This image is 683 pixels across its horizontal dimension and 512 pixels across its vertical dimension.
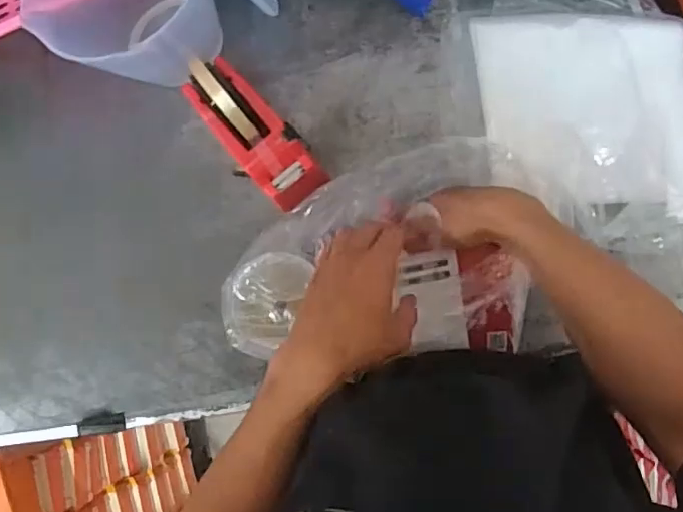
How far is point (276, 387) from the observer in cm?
41.3

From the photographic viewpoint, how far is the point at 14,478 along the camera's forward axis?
68.5 cm

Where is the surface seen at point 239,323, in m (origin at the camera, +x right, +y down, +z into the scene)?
(-0.090, 0.059, 0.536)

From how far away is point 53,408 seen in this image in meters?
0.654

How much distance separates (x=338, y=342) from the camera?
0.419 m

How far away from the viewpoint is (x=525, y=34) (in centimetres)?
61.2

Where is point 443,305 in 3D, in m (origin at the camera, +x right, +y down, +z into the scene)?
(0.089, 0.041, 0.531)

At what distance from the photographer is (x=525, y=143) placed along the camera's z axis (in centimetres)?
60.7

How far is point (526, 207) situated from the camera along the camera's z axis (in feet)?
1.548

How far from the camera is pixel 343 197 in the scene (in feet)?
1.771

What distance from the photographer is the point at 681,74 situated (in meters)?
0.575
